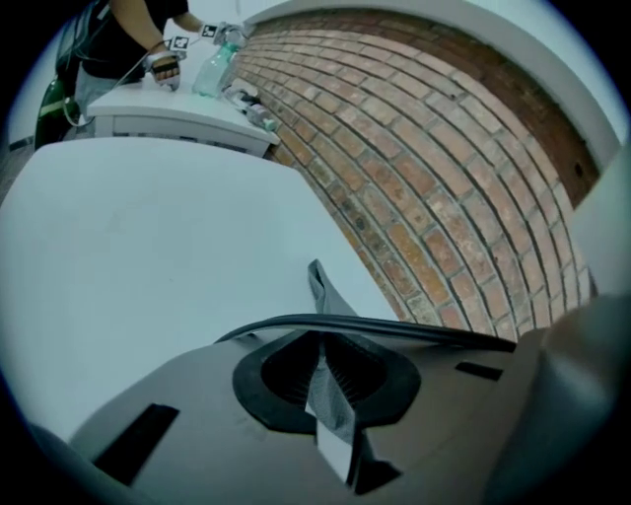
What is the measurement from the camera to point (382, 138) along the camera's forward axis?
303mm

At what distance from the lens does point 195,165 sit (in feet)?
0.572

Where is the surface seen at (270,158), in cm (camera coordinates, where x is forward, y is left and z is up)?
(51.6, 19.0, 36.5)

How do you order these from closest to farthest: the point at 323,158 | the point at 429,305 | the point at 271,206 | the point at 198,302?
the point at 198,302
the point at 271,206
the point at 429,305
the point at 323,158

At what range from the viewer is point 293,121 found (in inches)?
17.07

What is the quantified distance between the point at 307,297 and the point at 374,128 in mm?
423

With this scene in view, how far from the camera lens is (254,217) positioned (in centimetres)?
20.1

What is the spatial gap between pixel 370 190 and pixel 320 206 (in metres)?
0.131

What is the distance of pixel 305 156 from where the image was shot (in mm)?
434

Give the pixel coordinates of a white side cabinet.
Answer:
(178, 116)

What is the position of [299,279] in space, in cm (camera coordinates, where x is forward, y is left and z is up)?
(19.0, 2.5, -3.7)

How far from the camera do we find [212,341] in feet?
0.304

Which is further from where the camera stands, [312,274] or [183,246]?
[312,274]

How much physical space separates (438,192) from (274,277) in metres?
0.364

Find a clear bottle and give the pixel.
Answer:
[212,69]

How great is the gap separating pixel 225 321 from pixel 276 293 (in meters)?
0.061

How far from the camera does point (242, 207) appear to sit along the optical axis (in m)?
0.194

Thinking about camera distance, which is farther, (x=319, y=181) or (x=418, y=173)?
(x=319, y=181)

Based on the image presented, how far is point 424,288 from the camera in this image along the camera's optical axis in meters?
0.314
